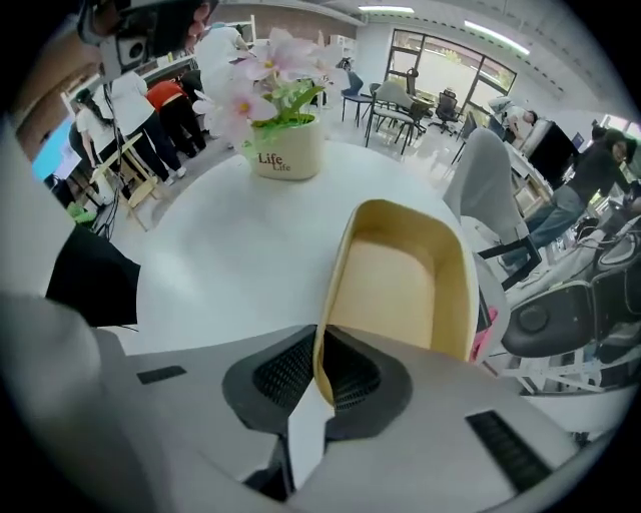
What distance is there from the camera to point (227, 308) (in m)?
0.200

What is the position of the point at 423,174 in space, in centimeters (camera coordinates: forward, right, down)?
(149.2, 119.2, -91.9)

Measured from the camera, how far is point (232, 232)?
0.260 metres

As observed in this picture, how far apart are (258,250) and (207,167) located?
197.2 cm

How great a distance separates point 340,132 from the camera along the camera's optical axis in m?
1.899

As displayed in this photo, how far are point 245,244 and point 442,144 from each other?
3.656 metres

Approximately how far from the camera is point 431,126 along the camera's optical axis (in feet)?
8.553

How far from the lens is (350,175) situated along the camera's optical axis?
0.352m

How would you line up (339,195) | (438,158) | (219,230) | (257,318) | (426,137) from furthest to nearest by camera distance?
(426,137) > (438,158) > (339,195) > (219,230) > (257,318)

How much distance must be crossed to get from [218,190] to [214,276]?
222 mm

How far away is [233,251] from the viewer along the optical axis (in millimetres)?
243

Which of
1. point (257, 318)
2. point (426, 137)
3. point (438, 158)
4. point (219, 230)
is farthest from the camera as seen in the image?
point (426, 137)

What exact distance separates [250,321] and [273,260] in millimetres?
99

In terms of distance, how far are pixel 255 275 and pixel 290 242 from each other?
3.08 inches

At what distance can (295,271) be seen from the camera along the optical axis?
233 millimetres

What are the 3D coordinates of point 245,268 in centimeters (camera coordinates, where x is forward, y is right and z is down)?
(23.1, -12.3, 2.5)

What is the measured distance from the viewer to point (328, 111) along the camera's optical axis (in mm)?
2464

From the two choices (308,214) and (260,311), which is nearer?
(260,311)

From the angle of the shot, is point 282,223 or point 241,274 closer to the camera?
point 241,274

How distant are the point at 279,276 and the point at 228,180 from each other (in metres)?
0.296

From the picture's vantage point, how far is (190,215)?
277 mm

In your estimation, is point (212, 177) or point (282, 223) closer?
point (282, 223)

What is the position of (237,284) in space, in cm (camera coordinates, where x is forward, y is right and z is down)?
(21.8, -13.2, 4.9)
